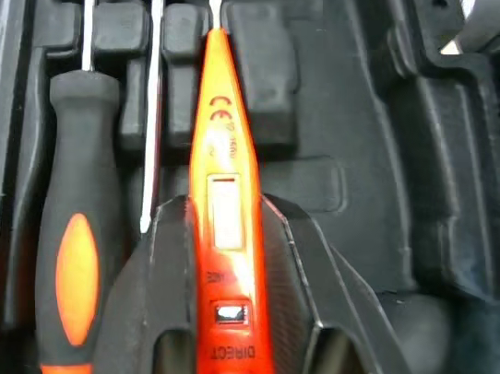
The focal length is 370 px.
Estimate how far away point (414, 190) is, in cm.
11.2
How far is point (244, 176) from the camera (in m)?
0.094
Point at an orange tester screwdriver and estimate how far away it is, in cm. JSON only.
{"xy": [234, 348], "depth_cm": 7.9}
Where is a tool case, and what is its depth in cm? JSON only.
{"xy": [375, 129], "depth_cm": 12.0}
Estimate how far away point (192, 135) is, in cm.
11.1
